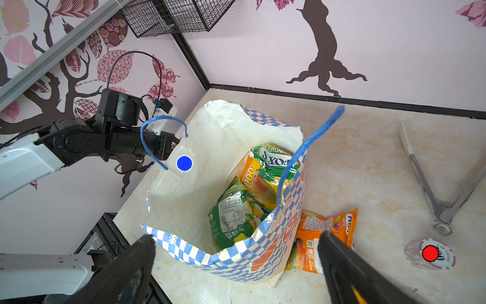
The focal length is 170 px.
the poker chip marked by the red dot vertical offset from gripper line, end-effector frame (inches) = down: 7.1
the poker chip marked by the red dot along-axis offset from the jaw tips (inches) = 4.5
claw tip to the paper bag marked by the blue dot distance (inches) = 11.5
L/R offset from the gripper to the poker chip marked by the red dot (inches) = right: 12.3
